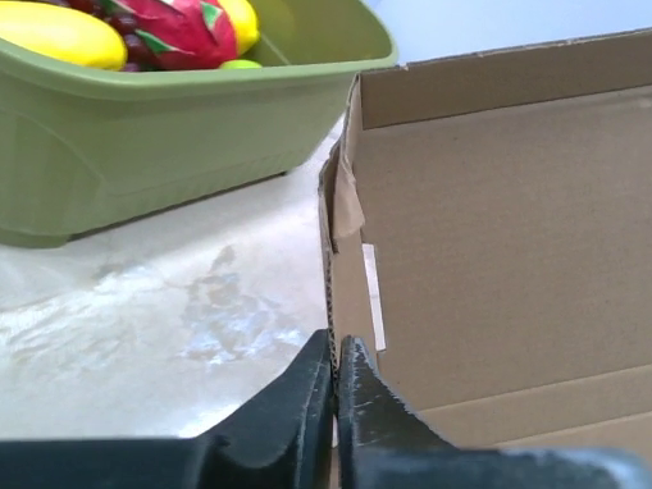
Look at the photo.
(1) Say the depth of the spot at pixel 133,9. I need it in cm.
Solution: 44.9 cm
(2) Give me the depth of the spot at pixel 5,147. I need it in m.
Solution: 0.276 m
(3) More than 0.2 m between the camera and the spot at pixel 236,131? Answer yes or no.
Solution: Yes
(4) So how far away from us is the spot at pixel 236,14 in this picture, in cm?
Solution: 53.4 cm
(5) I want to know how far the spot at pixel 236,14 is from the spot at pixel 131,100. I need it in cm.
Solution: 31.1 cm
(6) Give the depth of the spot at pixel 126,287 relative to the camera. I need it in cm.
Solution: 37.3 cm
